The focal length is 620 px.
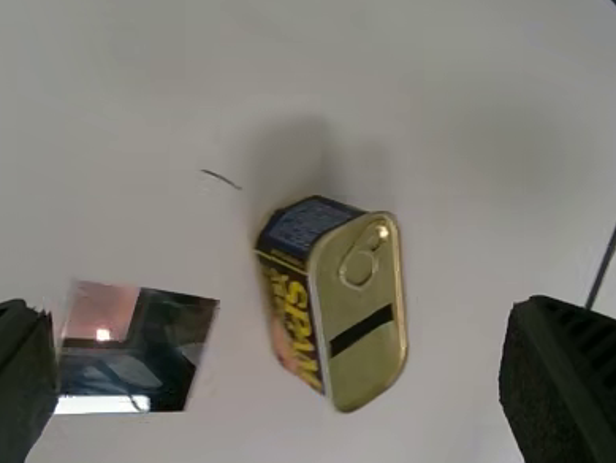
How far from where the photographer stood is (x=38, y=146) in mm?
228

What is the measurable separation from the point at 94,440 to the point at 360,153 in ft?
0.621

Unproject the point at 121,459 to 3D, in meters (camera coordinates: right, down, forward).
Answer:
(-0.088, 0.107, 0.287)

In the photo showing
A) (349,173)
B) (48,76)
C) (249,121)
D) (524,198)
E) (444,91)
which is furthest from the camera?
(524,198)

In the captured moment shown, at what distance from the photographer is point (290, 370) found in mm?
319

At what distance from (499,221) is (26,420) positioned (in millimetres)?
366

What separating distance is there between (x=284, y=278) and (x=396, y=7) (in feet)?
0.480

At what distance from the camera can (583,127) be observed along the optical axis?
1.484 ft

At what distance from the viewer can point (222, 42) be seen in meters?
0.260

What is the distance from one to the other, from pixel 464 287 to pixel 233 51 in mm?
236

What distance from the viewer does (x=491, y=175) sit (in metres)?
0.399

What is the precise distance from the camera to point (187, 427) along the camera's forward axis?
306 mm

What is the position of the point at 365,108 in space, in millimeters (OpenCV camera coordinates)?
(29, -62, 317)

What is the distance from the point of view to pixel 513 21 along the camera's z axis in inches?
14.53

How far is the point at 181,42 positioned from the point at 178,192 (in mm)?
61

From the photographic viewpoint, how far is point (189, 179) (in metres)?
0.268

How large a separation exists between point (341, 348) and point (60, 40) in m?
0.173

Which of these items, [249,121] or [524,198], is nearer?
[249,121]

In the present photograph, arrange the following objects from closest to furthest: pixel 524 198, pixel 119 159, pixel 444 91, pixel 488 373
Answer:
pixel 119 159, pixel 444 91, pixel 524 198, pixel 488 373

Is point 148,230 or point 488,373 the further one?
point 488,373

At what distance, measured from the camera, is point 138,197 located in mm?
256

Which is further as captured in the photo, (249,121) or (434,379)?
(434,379)

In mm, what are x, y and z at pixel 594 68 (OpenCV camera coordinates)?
(204, -115, 439)
